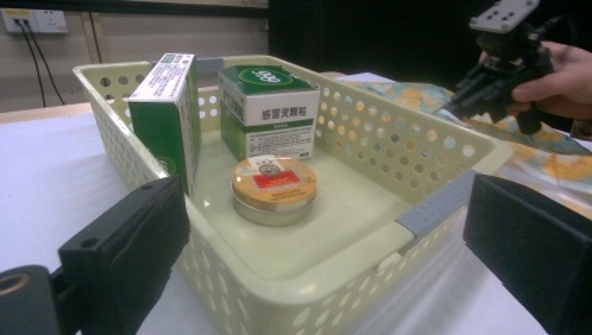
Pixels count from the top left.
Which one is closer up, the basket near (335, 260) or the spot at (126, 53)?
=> The basket near (335, 260).
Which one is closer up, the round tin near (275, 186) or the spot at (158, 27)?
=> The round tin near (275, 186).
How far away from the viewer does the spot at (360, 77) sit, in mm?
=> Roughly 672 mm from the viewpoint.
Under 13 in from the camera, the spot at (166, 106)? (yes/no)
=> yes
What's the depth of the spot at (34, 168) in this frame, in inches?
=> Around 10.5 in.
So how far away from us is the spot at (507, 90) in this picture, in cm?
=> Around 31.5 cm.
